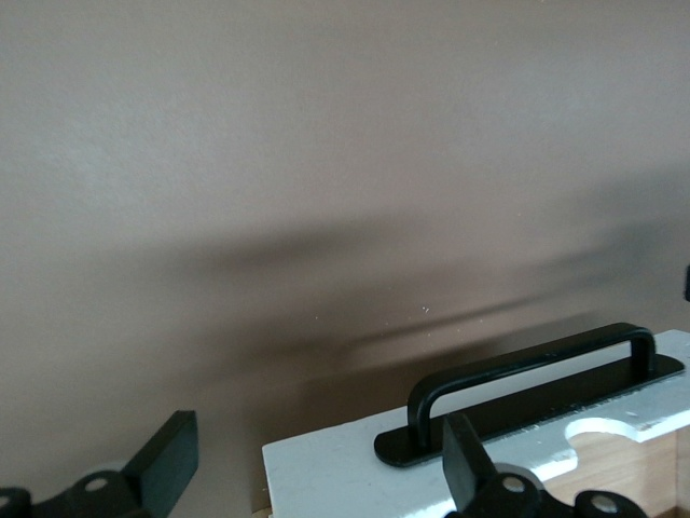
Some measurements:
<question>Relative to my gripper, is the handle near x=446, y=382 on the left or the right?</question>
<answer>right</answer>
<question>What is the distance between the camera and the handle near x=446, y=382? Roughly is fine.</question>
<answer>217mm</answer>
